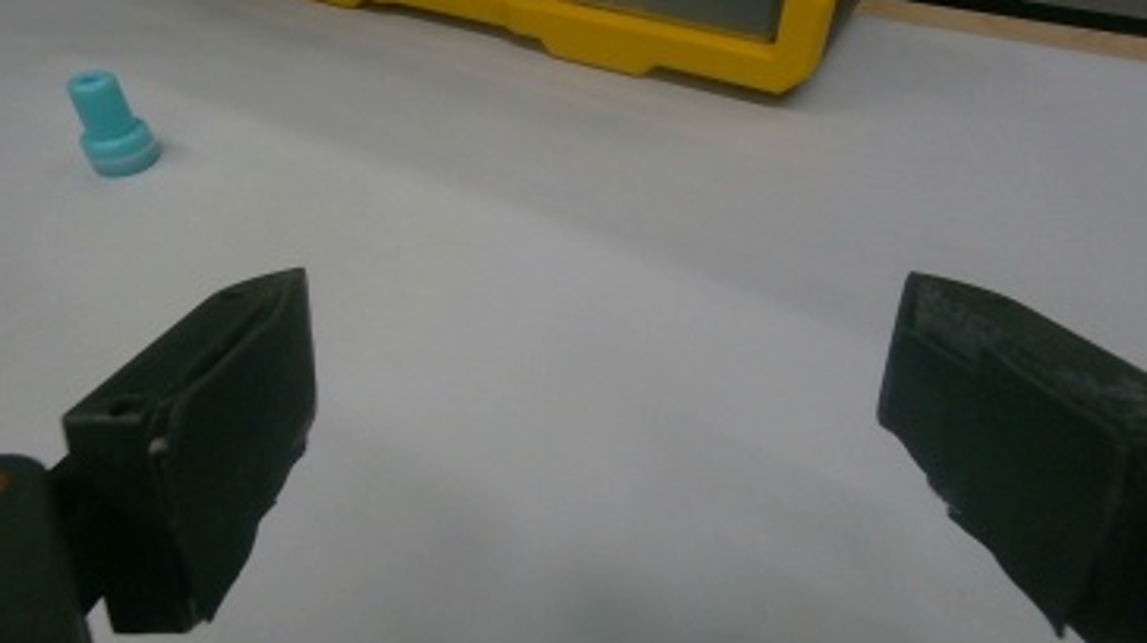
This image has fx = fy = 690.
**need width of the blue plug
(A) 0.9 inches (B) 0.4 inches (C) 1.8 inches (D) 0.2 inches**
A

